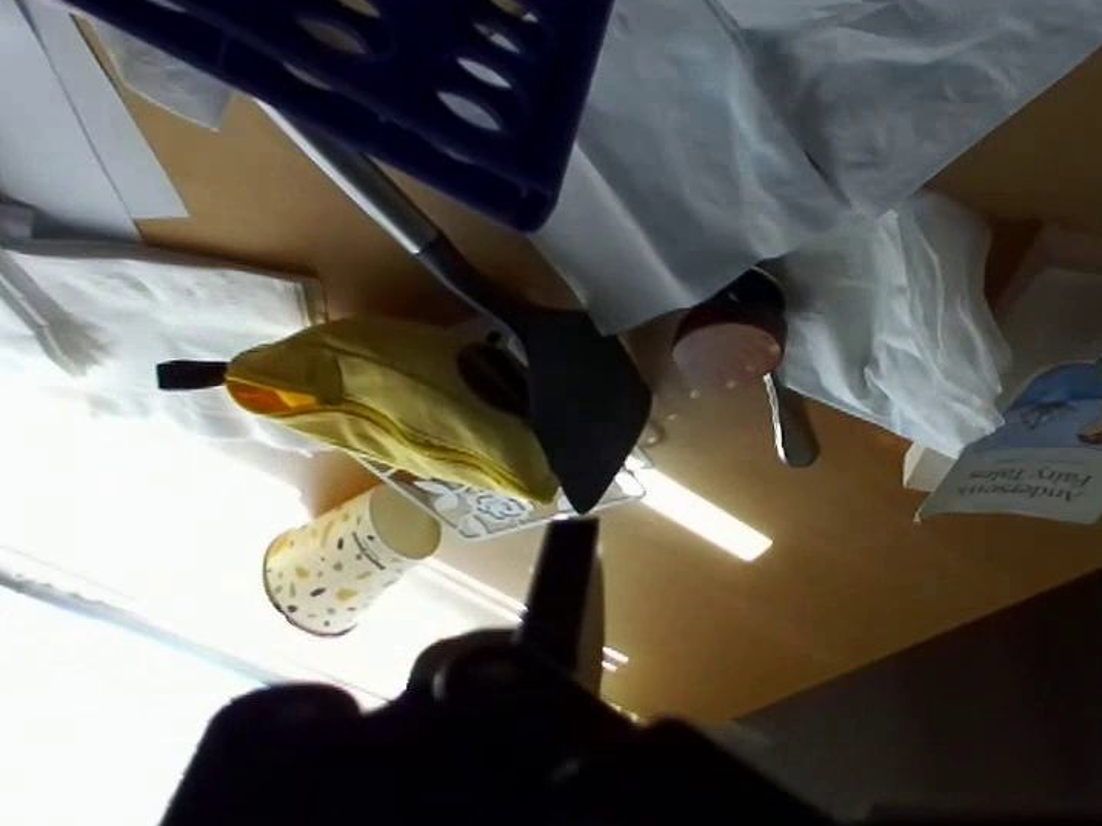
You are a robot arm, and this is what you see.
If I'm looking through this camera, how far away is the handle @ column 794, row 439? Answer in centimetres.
About 69.5 cm.
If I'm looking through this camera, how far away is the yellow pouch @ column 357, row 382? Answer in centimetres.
About 61.9 cm.
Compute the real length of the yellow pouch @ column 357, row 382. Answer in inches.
Around 6.3 in, longest side.
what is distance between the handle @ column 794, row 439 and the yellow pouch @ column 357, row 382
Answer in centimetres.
approx 26.0 cm
